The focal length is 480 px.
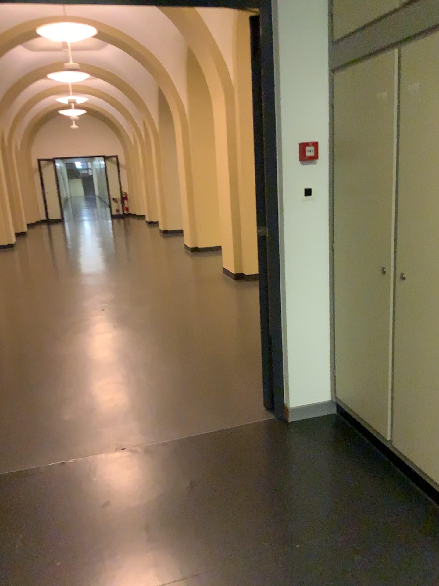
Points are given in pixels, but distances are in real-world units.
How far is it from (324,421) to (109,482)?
4.08 ft

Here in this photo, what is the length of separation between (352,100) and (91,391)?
2446mm

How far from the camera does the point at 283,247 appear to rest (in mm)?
2539

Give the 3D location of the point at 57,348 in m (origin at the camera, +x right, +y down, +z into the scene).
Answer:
(-1.41, 0.54, 4.23)

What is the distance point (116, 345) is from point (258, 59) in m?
2.64

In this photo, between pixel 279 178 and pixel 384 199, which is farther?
pixel 279 178

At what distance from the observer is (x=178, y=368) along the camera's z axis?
367 centimetres

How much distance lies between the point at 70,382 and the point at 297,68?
2558 millimetres

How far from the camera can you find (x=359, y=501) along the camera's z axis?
208cm

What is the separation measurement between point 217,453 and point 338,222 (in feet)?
4.42

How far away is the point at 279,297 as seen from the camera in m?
2.58

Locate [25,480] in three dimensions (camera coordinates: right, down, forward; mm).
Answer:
(-950, 953, 2375)

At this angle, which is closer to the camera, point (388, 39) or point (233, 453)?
point (388, 39)

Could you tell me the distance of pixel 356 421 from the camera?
2.56 m

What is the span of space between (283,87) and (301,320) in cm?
121

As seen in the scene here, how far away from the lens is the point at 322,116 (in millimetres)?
2459

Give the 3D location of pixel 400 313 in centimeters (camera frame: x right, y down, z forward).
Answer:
(77, 12, 206)

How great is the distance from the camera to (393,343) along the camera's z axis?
2.11 metres

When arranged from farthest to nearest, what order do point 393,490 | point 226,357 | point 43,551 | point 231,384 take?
point 226,357
point 231,384
point 393,490
point 43,551

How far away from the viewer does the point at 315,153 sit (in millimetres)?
2482

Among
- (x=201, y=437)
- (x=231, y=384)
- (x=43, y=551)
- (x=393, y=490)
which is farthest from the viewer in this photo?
(x=231, y=384)

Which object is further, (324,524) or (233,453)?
(233,453)

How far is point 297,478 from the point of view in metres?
2.26
